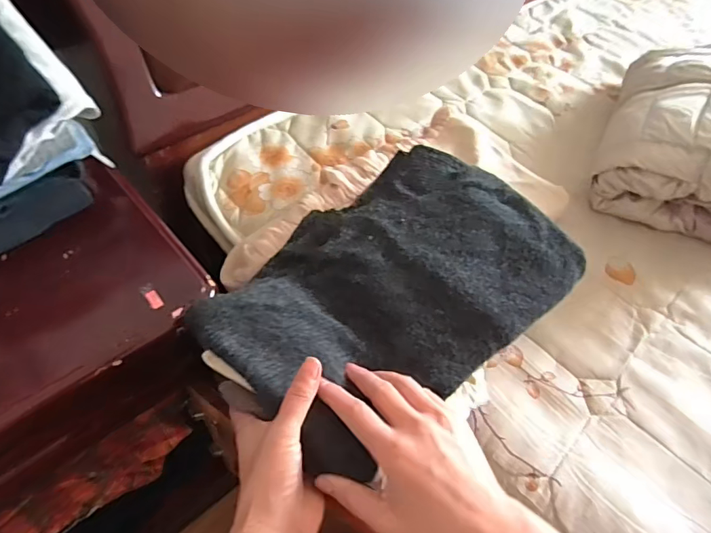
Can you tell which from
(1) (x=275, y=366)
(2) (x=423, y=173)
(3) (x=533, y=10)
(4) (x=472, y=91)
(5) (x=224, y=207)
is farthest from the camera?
(3) (x=533, y=10)

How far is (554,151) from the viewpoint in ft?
2.591

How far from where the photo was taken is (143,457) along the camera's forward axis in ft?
2.002

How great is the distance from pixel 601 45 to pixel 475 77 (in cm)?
37.9

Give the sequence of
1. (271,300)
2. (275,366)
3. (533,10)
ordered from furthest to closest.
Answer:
(533,10) > (271,300) > (275,366)

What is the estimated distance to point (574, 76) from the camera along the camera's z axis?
0.987 m

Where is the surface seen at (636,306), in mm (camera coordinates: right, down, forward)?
(368, 53, 615)

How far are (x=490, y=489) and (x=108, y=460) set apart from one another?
19.48 inches

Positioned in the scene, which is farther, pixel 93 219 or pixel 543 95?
pixel 543 95

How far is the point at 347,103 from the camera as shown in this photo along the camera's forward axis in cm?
83.9

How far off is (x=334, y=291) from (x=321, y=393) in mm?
120

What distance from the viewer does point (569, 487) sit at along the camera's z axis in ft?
1.470

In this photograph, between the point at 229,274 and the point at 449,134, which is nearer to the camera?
the point at 229,274

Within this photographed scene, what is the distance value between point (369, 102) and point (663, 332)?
0.578 meters

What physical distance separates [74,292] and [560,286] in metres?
0.530

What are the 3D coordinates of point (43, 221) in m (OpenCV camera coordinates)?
(-0.311, -0.045, 0.468)

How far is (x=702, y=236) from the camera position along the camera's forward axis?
679 millimetres

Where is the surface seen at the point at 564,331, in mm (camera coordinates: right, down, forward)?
(258, 81, 582)

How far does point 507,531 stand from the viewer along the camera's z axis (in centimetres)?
29.4

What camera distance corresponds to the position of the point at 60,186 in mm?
472

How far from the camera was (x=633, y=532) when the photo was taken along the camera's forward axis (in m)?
0.430

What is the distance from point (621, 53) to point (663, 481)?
0.953 metres
